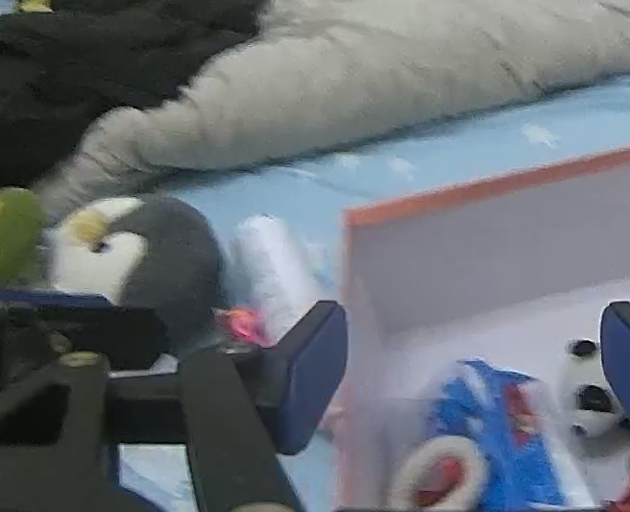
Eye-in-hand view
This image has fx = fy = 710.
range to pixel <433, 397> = 17.7 in.
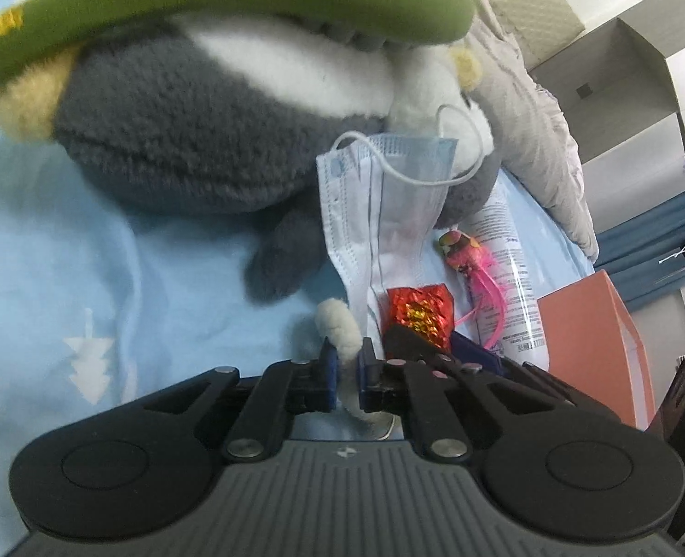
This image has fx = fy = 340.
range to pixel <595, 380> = 9.1 in.
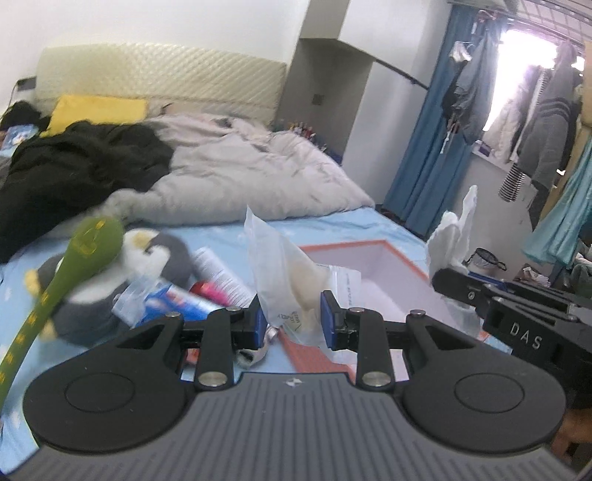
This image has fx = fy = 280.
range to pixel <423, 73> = 74.4 in.
